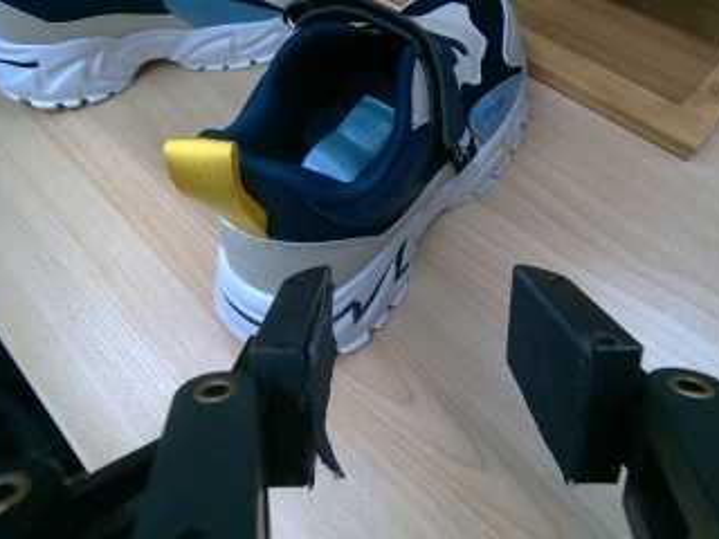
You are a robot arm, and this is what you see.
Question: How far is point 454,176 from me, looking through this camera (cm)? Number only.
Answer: 22.1

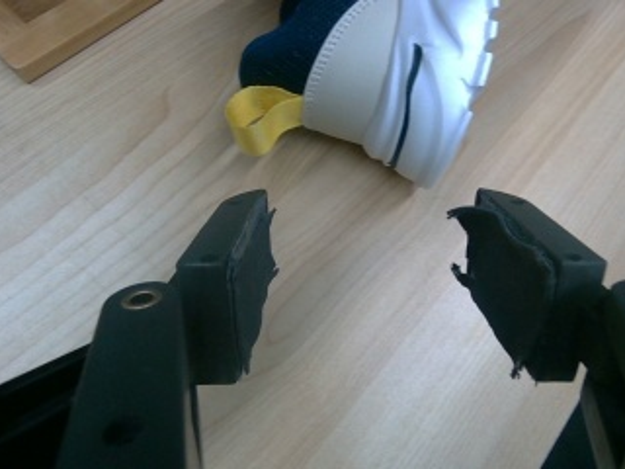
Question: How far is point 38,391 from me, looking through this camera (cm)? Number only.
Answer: 7.0

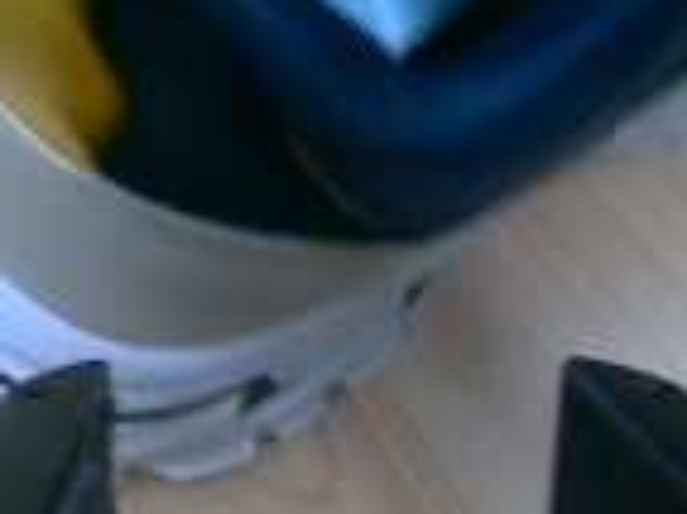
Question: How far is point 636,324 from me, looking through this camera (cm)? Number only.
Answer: 18.6

